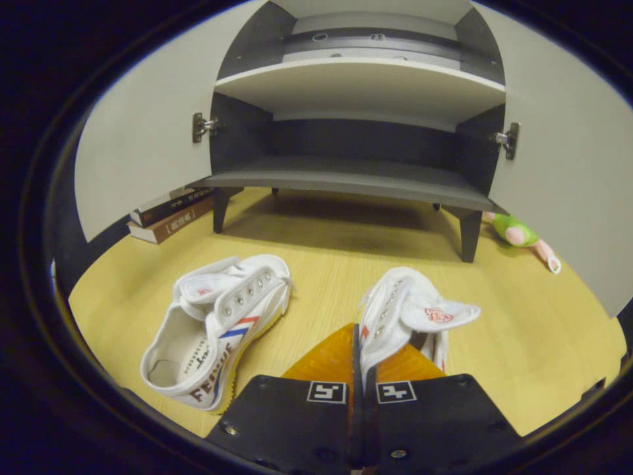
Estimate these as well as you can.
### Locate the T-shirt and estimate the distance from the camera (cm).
not in the image

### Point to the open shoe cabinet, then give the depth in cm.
x=344, y=178, 27.9 centimeters

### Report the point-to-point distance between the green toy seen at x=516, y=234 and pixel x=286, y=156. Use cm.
55.7 centimeters

